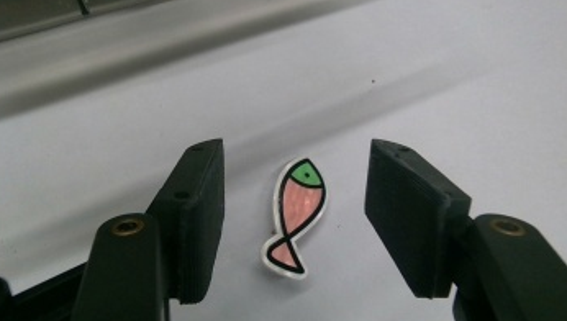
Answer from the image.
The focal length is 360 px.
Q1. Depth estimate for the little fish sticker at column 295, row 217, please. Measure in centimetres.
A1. roughly 15.2 centimeters

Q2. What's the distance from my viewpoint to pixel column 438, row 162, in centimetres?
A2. roughly 17.9 centimeters

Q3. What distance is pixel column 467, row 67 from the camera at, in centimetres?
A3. roughly 20.6 centimeters

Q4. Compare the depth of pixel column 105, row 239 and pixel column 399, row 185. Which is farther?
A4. pixel column 399, row 185

